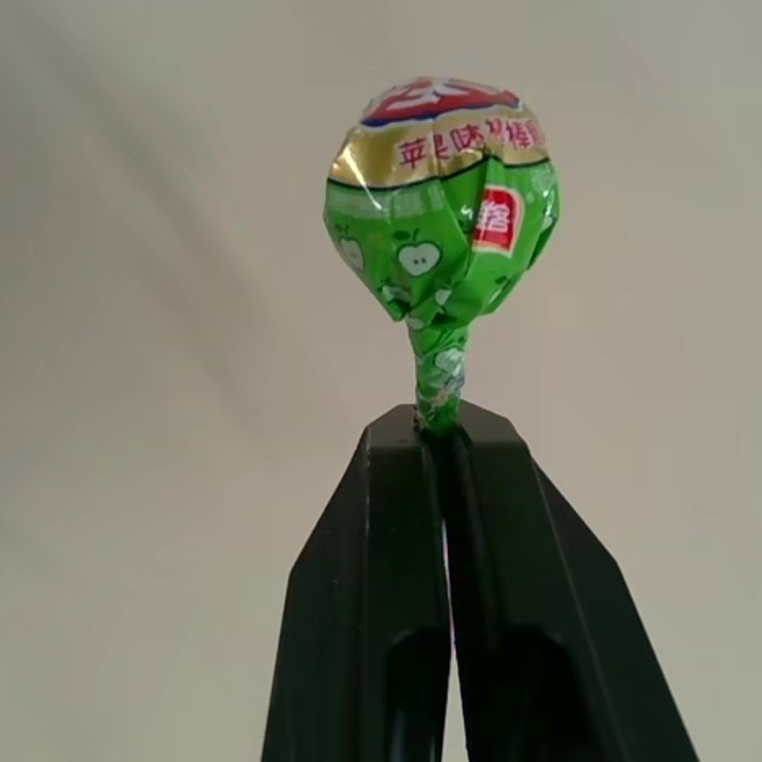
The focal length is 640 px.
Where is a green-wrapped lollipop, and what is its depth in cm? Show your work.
Pixel: (442, 201)
Opposite edges: (326, 184), (514, 284)
Span in pixels = √((514 - 326)² + (284 - 184)²) = 213 px
True span ≈ 2.7 cm
Distance from the camera = focal length · true span / span in pixels = 640 · 2.7 / 213 = 8.1 cm
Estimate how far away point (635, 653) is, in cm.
6.0
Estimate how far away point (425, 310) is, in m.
0.08
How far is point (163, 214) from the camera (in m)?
0.19
